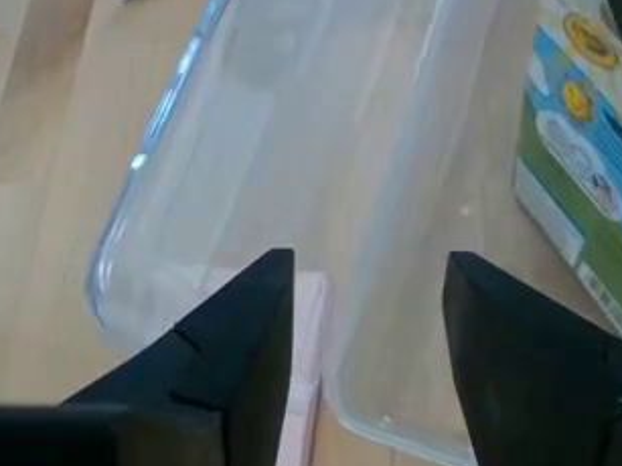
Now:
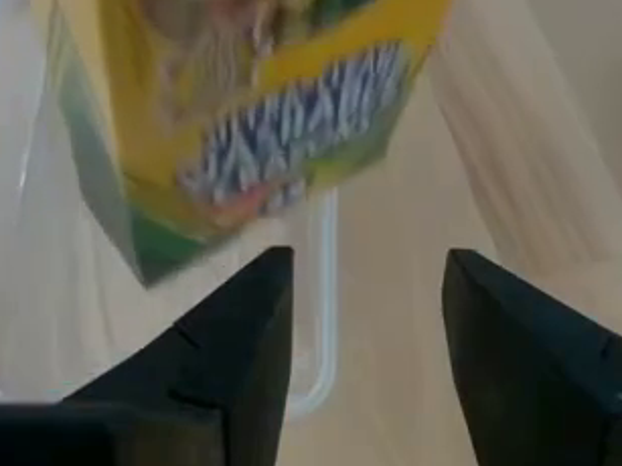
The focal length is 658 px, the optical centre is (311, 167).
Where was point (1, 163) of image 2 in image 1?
[388, 166]
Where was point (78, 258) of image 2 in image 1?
hidden
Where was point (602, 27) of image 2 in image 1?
out of view
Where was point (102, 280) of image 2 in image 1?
hidden
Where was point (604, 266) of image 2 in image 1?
out of view
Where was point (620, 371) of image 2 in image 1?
on the gripper
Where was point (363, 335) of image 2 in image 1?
out of view
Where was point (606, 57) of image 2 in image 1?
out of view
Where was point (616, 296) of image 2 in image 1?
out of view
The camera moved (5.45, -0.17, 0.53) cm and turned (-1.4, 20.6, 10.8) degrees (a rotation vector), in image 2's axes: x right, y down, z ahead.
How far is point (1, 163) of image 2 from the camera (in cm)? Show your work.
Match in image 1: (388, 166)
Lens distortion: small
Without the rotation = (388, 166) rotated by (1.4, -20.6, -10.8) degrees = (146, 158)
Parallax in x = 146 - 1 = 145 px
Pixels from centre = 146 - 311 = -165 px
Depth = (focal length * move right - pixels from centre * move ahead) / parallax = (658 * 5.45 - (-165) * 0.53) / 145 = (3586.1 - (-87.45)) / 145 = 3673.55 / 145 = 25.3 cm
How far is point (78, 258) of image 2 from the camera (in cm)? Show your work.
Match in image 1: hidden, so can't triangulate
Depth by eye ≈ 23.2 cm
